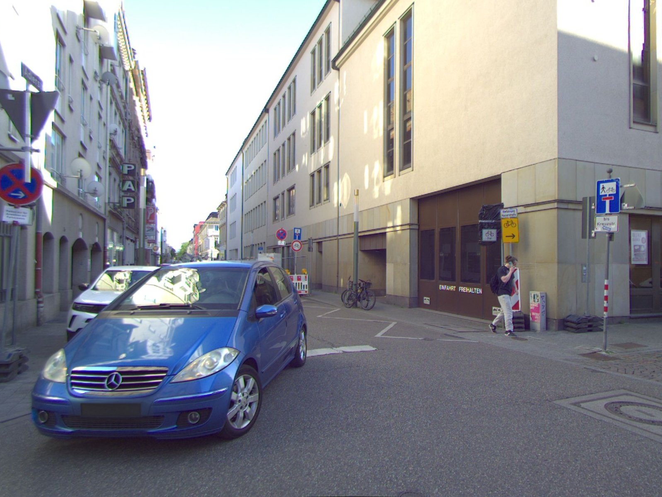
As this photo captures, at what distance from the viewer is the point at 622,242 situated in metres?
10.1

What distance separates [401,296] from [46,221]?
11.7 meters

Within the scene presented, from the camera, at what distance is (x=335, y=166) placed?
2287cm

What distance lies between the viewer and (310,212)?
27059 millimetres

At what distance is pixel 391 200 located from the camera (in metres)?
16.8

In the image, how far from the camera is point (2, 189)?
6036 millimetres

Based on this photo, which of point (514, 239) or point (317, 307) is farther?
point (317, 307)

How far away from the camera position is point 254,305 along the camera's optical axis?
14.4 ft

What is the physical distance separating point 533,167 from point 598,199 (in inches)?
105

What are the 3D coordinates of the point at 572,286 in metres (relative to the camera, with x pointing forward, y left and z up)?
(9.59, -5.89, -0.89)

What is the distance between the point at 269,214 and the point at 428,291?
2573 centimetres

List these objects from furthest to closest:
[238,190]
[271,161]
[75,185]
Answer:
[238,190] > [271,161] > [75,185]

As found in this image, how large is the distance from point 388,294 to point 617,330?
904cm

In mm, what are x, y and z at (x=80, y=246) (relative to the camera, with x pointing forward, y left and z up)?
(16700, 9860, 65)

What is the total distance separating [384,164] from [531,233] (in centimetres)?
886

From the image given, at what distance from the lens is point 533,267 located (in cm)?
1000

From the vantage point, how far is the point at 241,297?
15.4 feet

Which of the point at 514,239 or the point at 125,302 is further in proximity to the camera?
the point at 514,239

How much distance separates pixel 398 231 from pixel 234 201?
162 ft

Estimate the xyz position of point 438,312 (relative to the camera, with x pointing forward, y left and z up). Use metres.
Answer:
(13.22, -3.57, -2.03)

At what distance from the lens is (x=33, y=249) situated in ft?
34.2

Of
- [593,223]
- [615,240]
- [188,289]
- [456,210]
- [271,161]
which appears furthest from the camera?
[271,161]

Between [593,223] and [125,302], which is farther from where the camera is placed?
[593,223]
